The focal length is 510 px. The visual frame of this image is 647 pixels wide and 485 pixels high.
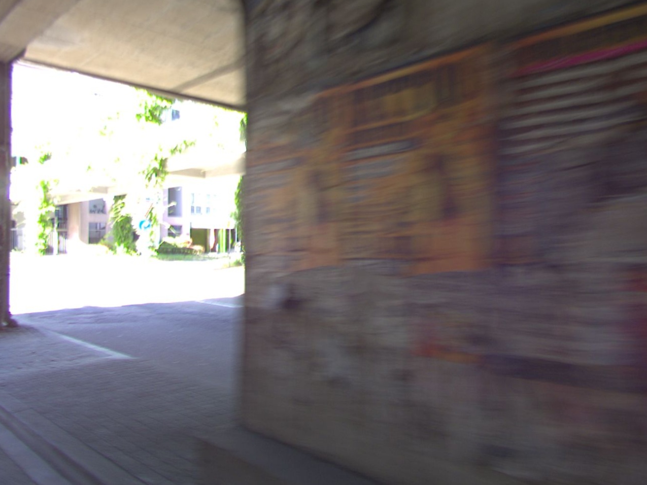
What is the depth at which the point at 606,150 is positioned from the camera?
5.40ft

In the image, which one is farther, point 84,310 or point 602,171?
point 84,310

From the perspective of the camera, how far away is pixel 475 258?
1916 mm

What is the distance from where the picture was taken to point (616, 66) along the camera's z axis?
1604mm

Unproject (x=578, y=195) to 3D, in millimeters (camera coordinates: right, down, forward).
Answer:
(876, -158, 1716)

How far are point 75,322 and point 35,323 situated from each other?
68cm

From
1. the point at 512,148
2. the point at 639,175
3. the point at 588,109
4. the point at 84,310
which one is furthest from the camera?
the point at 84,310

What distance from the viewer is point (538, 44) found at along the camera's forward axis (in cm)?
177

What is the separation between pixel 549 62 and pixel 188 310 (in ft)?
35.9

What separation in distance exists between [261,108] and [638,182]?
195 centimetres

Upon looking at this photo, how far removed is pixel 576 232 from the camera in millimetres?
1705

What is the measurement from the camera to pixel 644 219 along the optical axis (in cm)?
158

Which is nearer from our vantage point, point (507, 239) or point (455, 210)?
point (507, 239)

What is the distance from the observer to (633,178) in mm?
1598

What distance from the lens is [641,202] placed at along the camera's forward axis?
160 cm

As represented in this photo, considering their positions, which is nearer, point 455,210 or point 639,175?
point 639,175

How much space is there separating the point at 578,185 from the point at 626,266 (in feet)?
0.99

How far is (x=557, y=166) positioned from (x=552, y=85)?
28 cm

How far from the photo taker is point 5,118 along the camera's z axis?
8422 millimetres

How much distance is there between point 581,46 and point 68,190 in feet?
121

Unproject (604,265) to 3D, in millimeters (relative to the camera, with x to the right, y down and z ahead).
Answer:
(924, 74, 1643)

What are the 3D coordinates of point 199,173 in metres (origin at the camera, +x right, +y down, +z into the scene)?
(-6.58, -3.56, 27.04)

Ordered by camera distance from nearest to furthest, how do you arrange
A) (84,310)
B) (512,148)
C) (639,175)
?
(639,175) < (512,148) < (84,310)
